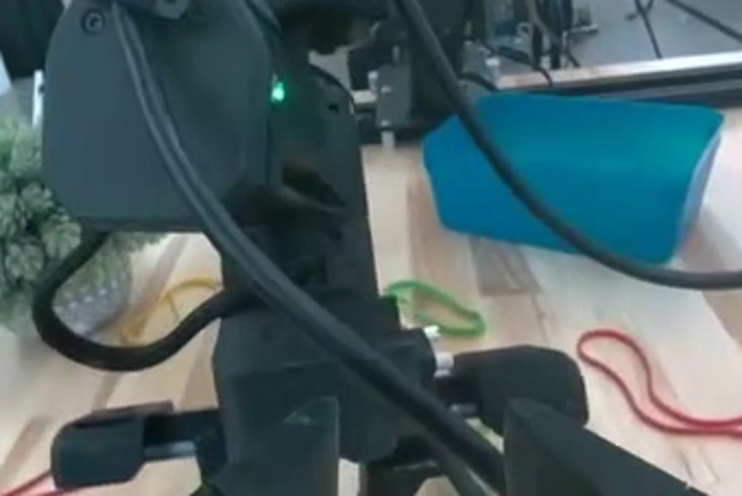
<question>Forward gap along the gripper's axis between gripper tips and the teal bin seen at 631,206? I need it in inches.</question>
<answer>13 in.</answer>
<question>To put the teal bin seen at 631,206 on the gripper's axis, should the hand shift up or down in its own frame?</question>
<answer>Down.</answer>
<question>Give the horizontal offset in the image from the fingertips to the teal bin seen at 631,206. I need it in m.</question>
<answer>Right by 0.16 m.</answer>
